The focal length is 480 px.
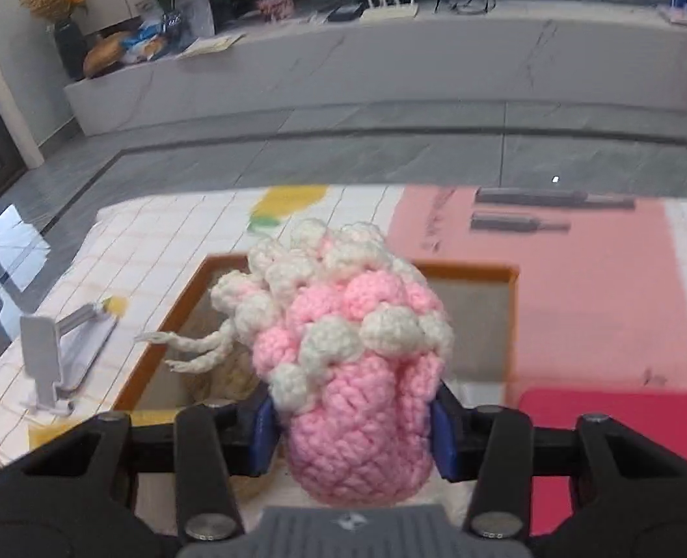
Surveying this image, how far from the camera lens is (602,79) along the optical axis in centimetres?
130.0

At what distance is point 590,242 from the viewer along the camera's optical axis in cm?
41.5

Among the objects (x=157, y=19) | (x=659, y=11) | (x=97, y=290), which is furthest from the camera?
(x=157, y=19)

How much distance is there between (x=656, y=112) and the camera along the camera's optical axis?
1.287 metres

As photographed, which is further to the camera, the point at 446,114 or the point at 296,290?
the point at 446,114

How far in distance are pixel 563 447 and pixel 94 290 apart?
554 mm

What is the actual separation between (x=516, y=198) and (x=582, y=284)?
5.25 inches

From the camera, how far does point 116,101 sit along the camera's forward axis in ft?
6.360

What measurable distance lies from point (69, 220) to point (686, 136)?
207.1cm

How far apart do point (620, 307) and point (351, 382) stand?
13.23 inches

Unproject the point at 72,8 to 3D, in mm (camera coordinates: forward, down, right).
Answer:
(1761, -1249, -1270)

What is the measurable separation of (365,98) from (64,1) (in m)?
1.493

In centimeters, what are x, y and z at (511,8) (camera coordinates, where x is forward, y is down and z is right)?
(132.8, -86.4, 53.1)

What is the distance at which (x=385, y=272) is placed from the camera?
0.414 ft

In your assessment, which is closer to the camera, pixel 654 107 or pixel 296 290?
pixel 296 290

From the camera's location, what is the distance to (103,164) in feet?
6.020

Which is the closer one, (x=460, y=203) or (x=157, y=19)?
(x=460, y=203)

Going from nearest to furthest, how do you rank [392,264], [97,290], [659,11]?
1. [392,264]
2. [97,290]
3. [659,11]

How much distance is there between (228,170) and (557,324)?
1337mm

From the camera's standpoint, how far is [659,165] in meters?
1.100

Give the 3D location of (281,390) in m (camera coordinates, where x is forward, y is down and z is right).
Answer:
(0.110, 0.026, -0.014)

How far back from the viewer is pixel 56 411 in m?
0.396

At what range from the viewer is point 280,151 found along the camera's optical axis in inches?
60.07
